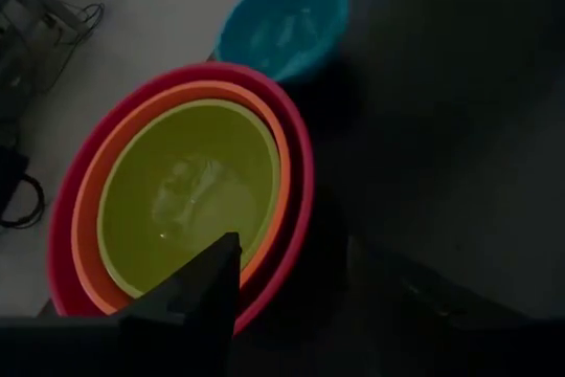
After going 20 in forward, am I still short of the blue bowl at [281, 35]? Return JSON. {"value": false}
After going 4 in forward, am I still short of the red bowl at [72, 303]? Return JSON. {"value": true}
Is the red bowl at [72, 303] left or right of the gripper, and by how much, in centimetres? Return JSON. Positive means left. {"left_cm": 17.0}
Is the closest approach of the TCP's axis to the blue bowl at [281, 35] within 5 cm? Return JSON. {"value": false}
